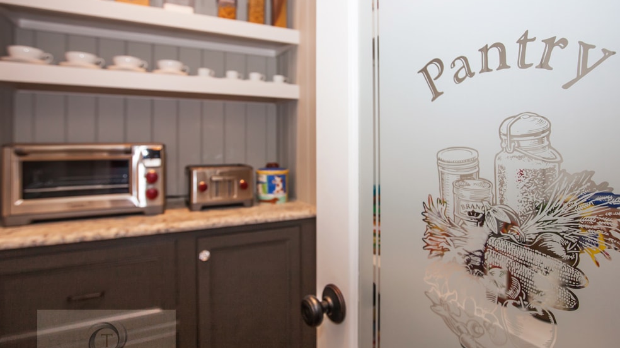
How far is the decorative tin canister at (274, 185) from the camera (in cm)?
204.3
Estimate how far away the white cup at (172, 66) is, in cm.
173.8
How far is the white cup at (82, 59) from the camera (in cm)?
156.6
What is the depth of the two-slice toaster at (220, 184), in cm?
181.5
